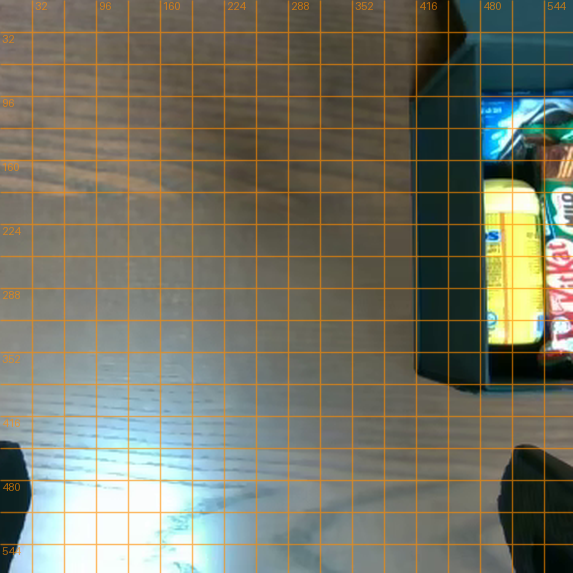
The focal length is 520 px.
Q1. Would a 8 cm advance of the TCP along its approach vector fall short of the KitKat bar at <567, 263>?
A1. Yes

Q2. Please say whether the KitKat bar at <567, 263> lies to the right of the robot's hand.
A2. Yes

